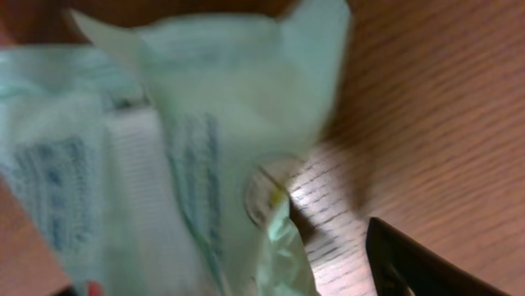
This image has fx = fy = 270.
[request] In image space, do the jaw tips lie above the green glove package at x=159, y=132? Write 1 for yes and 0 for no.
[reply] 0
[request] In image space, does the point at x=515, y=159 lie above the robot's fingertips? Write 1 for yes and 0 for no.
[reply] 1
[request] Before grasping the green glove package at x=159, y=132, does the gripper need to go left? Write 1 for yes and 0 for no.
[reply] 1
